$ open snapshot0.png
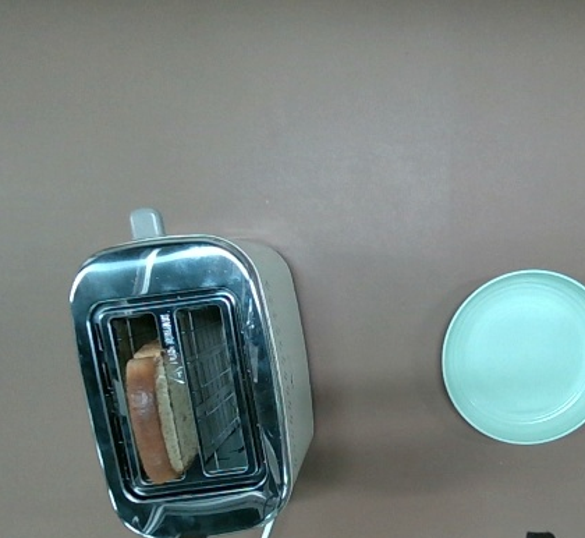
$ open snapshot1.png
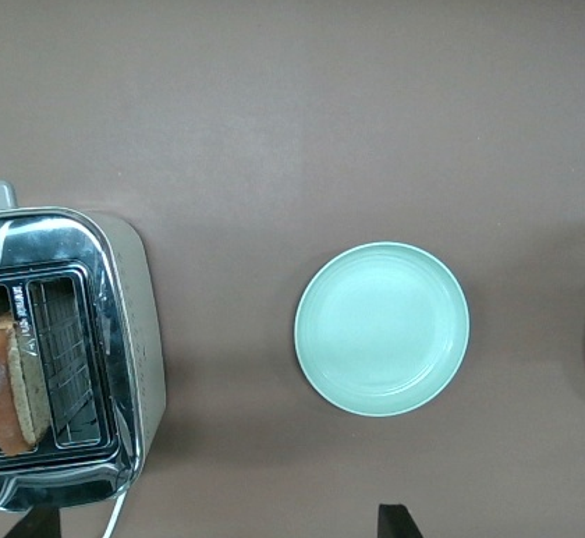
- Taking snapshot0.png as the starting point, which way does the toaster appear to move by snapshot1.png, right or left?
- left
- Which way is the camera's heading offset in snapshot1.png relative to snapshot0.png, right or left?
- right
